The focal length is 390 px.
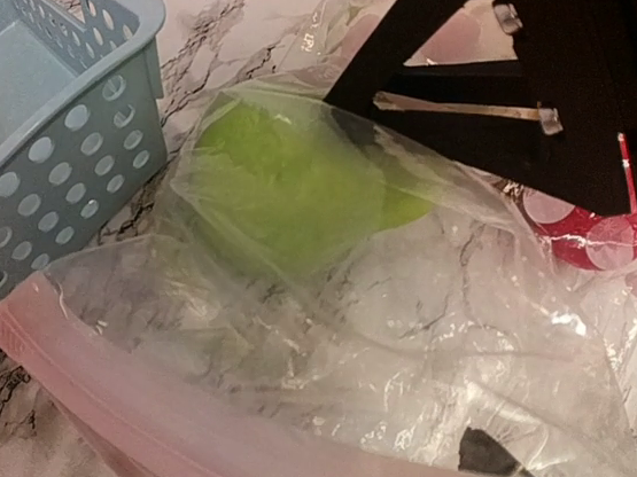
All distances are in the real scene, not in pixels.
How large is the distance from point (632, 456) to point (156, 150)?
0.31m

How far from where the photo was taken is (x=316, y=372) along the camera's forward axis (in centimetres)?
15.2

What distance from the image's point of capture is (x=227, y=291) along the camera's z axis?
0.16 m

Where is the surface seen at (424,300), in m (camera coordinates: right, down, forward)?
(0.048, 0.028, 0.170)

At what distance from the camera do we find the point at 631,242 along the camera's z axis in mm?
140

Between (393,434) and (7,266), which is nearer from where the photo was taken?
(7,266)

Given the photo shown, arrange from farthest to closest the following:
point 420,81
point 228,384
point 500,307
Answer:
point 500,307 → point 228,384 → point 420,81

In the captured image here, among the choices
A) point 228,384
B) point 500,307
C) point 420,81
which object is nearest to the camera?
point 420,81

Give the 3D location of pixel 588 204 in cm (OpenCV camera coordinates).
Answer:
(5.6, -0.7, 6.7)

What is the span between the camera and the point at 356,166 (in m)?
0.11

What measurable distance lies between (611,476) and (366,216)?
0.21 metres

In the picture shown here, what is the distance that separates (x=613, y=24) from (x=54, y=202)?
0.513 ft

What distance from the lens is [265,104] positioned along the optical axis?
0.11 metres

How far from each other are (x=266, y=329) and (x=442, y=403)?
0.08 meters

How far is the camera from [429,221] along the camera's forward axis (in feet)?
0.61

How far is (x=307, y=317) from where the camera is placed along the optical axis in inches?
6.29

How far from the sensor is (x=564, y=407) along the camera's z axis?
0.16 meters

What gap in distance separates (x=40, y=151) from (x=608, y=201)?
14.5 cm

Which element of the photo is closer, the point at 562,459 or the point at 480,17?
the point at 480,17

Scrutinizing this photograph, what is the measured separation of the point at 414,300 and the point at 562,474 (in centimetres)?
12.7

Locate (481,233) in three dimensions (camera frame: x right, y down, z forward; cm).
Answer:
(8.3, -0.3, 18.7)

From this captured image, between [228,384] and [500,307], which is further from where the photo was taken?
[500,307]

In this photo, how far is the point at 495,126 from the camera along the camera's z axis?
8.1cm
